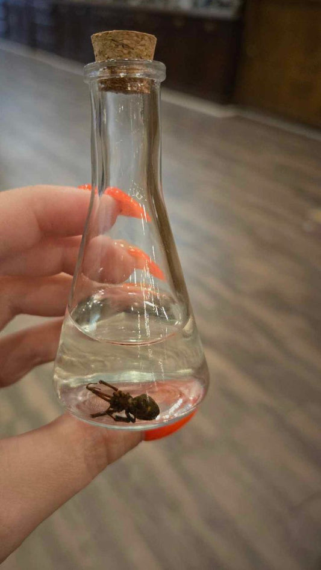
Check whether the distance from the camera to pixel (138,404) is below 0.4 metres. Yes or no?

Yes

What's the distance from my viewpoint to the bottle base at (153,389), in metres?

Approx. 0.196 metres

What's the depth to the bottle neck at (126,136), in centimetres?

Approx. 19.0 centimetres

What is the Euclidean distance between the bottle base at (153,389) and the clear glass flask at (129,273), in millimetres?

Approx. 31 millimetres

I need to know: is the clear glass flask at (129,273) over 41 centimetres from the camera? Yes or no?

No

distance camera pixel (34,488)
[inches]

Approx. 7.7 inches

